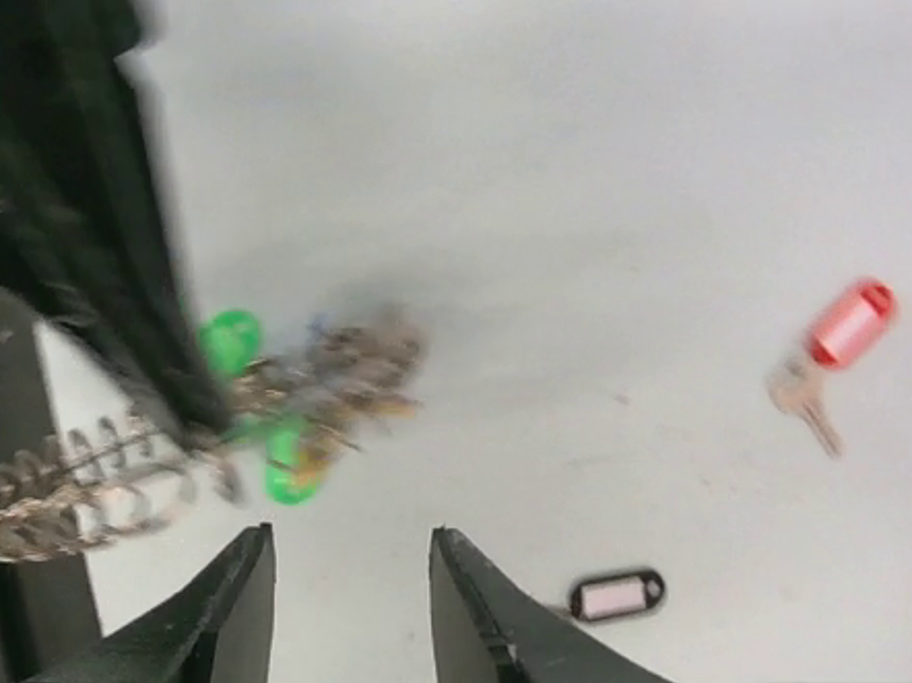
Compared with panning left, does panning the camera right carry more or less chance of the black-tagged key at pixel <617, 595> blocking the middle of the view?
more
In the camera's view, shifting the gripper which way, right or left, would widen the sideways gap to the black-tagged key at pixel <617, 595>?
left
Pulling the red-tagged key at pixel <849, 324> to centre it in the picture: is the leading edge its left or right side?
left
